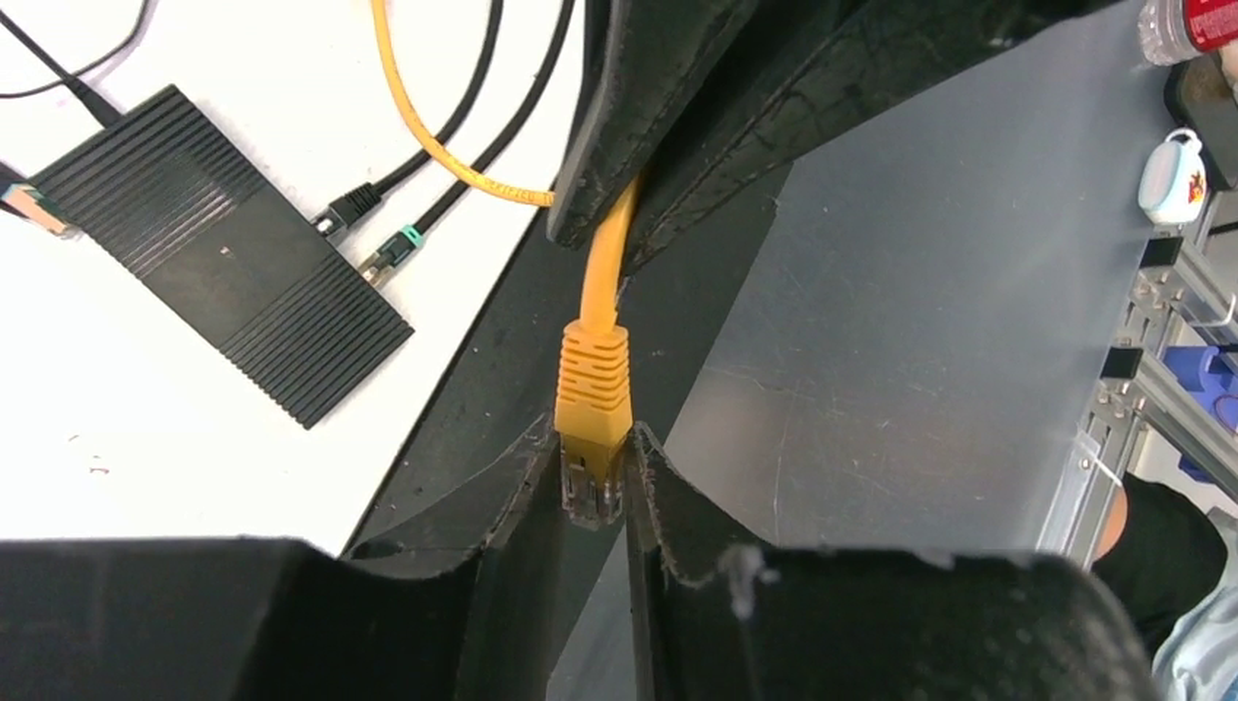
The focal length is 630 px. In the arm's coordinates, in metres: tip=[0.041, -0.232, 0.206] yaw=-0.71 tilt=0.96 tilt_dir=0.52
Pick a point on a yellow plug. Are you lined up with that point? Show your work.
Yellow plug: pixel (594, 387)
Where the gripper would land if lowered vertically: (445, 386)
Error right in the picture ≈ -0.013 m, after correcting for the viewing angle (in raw pixels, the point is right of the landing spot)
Error up in the picture ≈ 0.012 m
Picture right, in the arm's axes = (cos(yaw), sin(yaw)) = (cos(-0.71), sin(-0.71)) = (0.758, -0.652)
Picture up, in the arm's axes = (-sin(yaw), cos(yaw)) = (0.652, 0.758)
Move = error right × picture right + error up × picture up = -0.013 × (0.758, -0.652) + 0.012 × (0.652, 0.758) = (-0.002, 0.018) m
New position = tip + move = (0.041, -0.232) + (-0.002, 0.018) = (0.039, -0.214) m
Length of the move = √((-0.002)² + 0.018²) = 0.018 m
Lined up (within 0.02 m)? 0.018 < 0.02, so yes
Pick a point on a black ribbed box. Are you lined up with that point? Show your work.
Black ribbed box: pixel (156, 186)
Where the gripper would land if lowered vertically: (445, 386)
Error right in the picture ≈ -0.121 m
Error up in the picture ≈ 0.085 m
Picture right, in the arm's axes = (cos(yaw), sin(yaw)) = (cos(-0.71), sin(-0.71)) = (0.758, -0.652)
Picture up, in the arm's axes = (-sin(yaw), cos(yaw)) = (0.652, 0.758)
Move = error right × picture right + error up × picture up = -0.121 × (0.758, -0.652) + 0.085 × (0.652, 0.758) = (-0.036, 0.143) m
New position = tip + move = (0.041, -0.232) + (-0.036, 0.143) = (0.005, -0.089) m
Length of the move = √((-0.036)² + 0.143²) = 0.147 m
Lined up (within 0.02 m)? 0.147 ≥ 0.02, so no
